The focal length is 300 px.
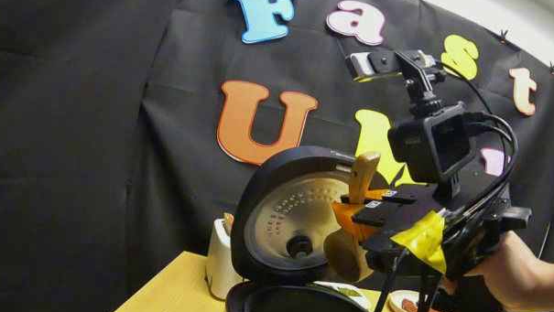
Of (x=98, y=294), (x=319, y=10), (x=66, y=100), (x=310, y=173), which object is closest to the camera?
(x=310, y=173)

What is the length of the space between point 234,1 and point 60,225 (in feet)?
3.246

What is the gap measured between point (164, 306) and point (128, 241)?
1.570 ft

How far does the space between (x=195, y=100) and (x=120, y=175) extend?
34.9 cm

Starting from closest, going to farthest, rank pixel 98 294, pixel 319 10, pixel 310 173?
pixel 310 173
pixel 98 294
pixel 319 10

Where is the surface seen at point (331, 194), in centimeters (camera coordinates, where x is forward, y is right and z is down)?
(37.2, 7.2, 5.6)

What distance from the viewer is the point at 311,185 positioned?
1.157 feet

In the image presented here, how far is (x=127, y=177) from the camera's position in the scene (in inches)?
32.86

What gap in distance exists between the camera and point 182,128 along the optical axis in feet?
2.860

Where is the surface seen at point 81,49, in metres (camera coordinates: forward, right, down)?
(0.613, -0.520, -0.362)

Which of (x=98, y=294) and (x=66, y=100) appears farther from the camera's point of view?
(x=98, y=294)

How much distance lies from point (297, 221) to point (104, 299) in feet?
2.640

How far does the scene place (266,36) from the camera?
0.920 meters

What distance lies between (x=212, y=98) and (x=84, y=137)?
0.408 metres

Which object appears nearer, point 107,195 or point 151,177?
point 107,195

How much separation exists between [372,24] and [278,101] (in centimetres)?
49.4

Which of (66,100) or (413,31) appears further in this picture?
(413,31)

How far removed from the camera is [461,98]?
0.934 m

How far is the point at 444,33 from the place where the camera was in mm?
939

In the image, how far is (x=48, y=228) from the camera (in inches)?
23.01

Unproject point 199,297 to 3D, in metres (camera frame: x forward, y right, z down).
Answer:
(0.523, -0.167, 0.326)

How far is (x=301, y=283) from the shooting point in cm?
42.0

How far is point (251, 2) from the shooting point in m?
0.918
